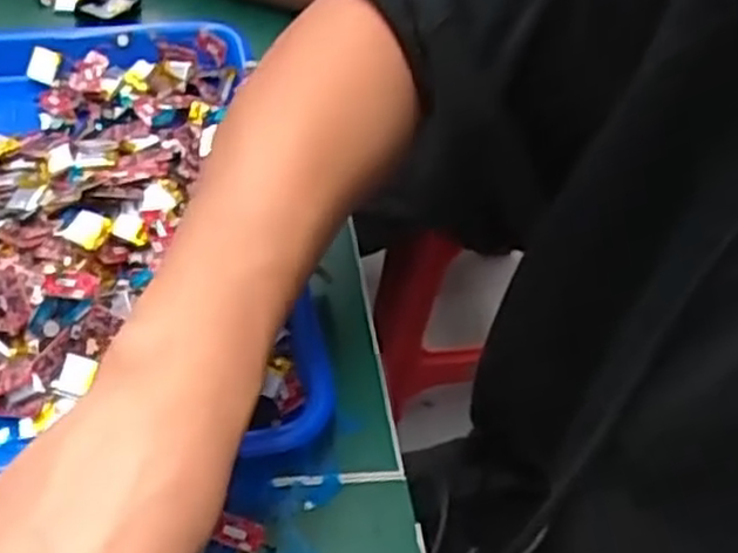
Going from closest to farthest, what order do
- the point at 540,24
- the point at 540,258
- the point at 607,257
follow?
the point at 540,24
the point at 607,257
the point at 540,258

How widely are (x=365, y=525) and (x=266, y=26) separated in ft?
1.264

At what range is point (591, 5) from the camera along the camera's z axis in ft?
1.041

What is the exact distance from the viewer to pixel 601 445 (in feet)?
1.287

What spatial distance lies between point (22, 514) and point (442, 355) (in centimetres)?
91.9

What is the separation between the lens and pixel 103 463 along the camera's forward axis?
0.265 m

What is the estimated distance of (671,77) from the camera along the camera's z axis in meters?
0.315

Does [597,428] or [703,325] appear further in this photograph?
[597,428]

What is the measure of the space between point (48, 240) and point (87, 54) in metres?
0.184

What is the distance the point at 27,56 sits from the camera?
537 millimetres

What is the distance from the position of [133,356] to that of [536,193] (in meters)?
0.180

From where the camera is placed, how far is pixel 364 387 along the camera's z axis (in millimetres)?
434

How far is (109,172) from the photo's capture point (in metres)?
0.454

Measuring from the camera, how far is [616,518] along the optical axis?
0.382 meters

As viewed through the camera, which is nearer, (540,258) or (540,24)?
(540,24)

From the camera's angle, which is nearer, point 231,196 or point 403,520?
point 231,196

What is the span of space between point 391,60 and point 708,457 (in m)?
0.196

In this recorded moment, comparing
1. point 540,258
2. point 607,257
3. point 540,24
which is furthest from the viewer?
point 540,258

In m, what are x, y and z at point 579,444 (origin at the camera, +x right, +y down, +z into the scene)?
(0.095, 0.077, 0.407)

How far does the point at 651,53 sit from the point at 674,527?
18.3cm

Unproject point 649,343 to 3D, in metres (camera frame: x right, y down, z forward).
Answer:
(0.112, 0.027, 0.361)

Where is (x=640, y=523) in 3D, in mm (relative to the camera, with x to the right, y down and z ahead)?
(110, 102, 370)

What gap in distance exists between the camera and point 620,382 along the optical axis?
379 mm
